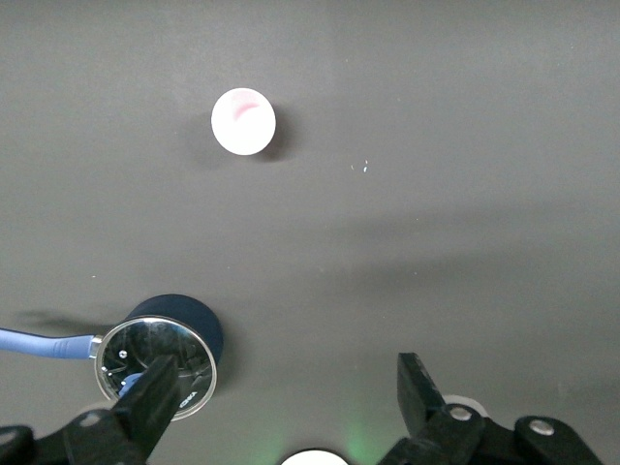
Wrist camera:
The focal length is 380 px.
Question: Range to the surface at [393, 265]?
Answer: 22.9 inches.

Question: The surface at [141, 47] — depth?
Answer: 19.5 inches.

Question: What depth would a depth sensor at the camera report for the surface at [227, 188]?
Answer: 21.5 inches.

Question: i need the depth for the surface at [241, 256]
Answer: 22.6 inches.

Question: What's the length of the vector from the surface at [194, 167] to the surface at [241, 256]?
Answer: 5.8 inches.

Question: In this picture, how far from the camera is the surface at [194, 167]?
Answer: 21.2 inches.

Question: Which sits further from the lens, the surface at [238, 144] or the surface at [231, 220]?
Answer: The surface at [231, 220].

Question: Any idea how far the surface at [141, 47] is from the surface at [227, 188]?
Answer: 8.4 inches.

